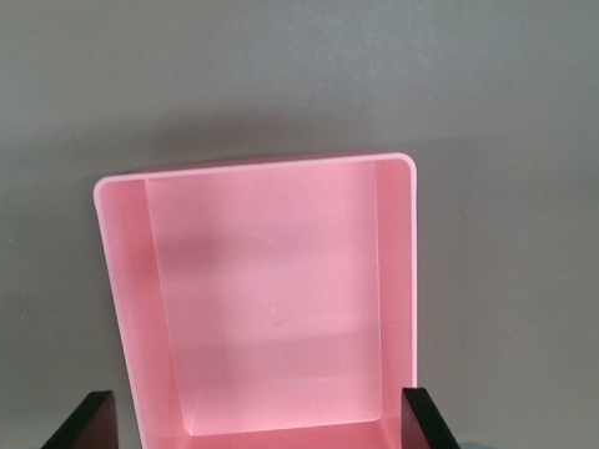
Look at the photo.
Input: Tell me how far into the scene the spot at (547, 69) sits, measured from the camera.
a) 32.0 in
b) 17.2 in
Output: b
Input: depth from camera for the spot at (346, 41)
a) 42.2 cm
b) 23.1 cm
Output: a
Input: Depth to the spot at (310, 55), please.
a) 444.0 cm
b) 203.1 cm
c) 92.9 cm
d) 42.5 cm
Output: d
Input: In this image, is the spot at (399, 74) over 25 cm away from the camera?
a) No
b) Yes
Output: b
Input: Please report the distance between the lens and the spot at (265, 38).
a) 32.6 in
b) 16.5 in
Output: b
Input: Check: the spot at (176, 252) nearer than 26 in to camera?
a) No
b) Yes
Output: b
